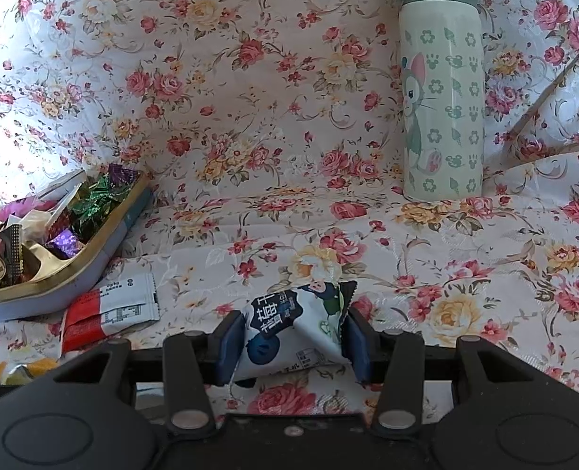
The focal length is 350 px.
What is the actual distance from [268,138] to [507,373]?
30.3 centimetres

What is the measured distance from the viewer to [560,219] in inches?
7.01

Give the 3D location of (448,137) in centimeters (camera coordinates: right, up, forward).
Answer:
(10.9, 6.7, 21.9)

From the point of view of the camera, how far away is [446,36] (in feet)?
0.632

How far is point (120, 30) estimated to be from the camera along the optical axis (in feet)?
0.768

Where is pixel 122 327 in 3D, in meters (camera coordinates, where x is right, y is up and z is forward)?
(-0.102, -0.057, 0.192)

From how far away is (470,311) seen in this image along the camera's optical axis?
0.148 metres

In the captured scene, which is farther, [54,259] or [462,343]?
[54,259]

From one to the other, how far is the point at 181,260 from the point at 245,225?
55mm

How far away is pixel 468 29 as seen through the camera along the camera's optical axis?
7.44 inches

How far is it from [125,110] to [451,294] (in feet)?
1.056

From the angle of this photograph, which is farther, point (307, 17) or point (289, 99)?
point (289, 99)

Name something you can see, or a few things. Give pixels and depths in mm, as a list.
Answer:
- floral cloth (240, 65): 278 mm
- pale green cartoon bottle (443, 89): 208 mm

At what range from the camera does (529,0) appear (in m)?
0.169

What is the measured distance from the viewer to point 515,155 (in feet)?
0.782

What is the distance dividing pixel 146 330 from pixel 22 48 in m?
0.289

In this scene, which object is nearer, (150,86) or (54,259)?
(54,259)

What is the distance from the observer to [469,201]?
215 millimetres
